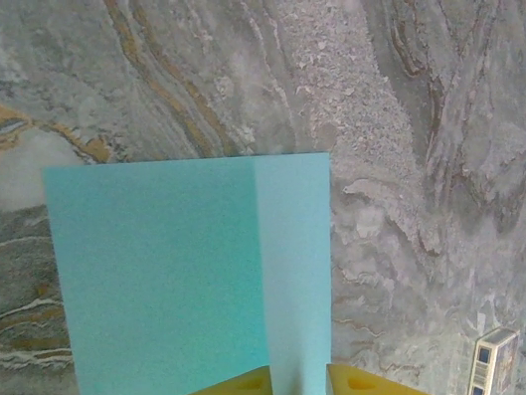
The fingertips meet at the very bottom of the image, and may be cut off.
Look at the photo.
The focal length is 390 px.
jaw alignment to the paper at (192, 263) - 3 cm left, 2 cm up.
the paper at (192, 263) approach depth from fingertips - 2 cm.
